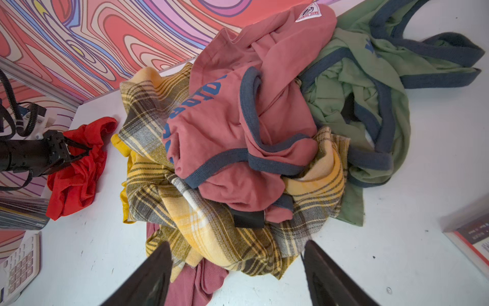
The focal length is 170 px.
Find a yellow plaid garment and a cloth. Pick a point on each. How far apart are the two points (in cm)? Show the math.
Yellow plaid garment: pixel (199, 231), depth ≈ 19.8 cm
Cloth: pixel (238, 134), depth ≈ 21.6 cm
Gap across the image ≈ 11.5 cm
Depth gap = 21.6 - 19.8 = 1.8 cm
Straight-line distance = √(gap across the image² + depth gap²) = √(11.5² + 1.8²) = 11.6 cm
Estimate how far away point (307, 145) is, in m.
0.21
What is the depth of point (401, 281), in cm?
18.0
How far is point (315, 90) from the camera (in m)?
0.27
